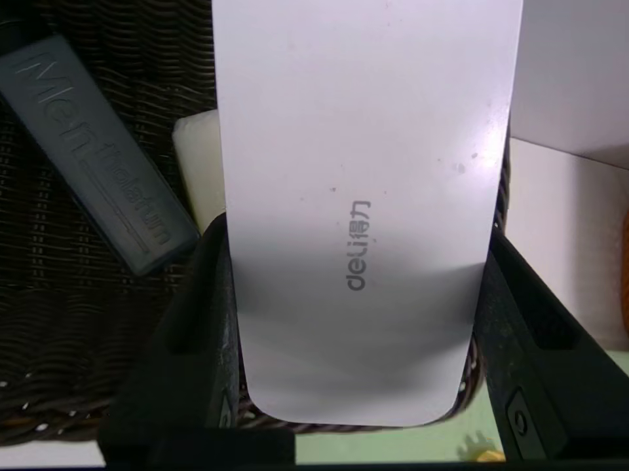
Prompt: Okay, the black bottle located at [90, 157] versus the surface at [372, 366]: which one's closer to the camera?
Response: surface at [372, 366]

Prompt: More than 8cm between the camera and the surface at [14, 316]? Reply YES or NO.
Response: YES

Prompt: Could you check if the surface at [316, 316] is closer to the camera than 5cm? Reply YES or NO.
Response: NO

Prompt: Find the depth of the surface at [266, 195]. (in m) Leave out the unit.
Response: 0.091

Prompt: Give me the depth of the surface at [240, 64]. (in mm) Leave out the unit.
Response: 81

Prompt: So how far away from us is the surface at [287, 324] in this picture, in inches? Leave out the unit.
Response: 4.1

